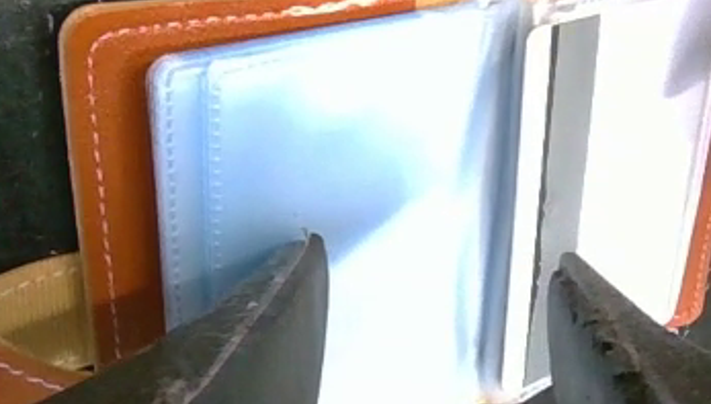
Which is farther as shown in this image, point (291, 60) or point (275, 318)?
point (291, 60)

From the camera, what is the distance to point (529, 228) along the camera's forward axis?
0.18 meters

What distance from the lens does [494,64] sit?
16.3cm

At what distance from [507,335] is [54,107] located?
0.348 feet

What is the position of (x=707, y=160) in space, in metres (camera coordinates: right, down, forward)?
(0.088, -0.010, 0.213)

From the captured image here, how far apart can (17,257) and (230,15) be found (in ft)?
0.16

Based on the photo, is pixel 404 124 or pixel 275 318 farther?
pixel 404 124

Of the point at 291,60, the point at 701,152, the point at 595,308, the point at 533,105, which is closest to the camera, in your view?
the point at 595,308

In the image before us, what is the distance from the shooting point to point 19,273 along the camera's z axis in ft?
0.46

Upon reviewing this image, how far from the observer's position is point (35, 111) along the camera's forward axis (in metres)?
0.13

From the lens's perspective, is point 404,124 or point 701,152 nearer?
point 404,124

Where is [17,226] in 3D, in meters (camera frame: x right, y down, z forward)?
(-0.050, 0.004, 0.139)

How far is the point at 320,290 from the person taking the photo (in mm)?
146

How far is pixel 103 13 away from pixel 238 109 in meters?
0.02

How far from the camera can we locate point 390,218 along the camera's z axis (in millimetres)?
163

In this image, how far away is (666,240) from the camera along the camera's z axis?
0.21 metres

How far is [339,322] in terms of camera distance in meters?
0.17

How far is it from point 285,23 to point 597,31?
66 millimetres

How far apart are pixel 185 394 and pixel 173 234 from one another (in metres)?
0.06

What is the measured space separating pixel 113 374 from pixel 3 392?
0.158 feet

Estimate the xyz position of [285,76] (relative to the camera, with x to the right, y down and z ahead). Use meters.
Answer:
(-0.010, -0.020, 0.140)

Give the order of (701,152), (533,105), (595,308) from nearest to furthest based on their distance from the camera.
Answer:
(595,308), (533,105), (701,152)

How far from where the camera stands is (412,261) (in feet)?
0.56
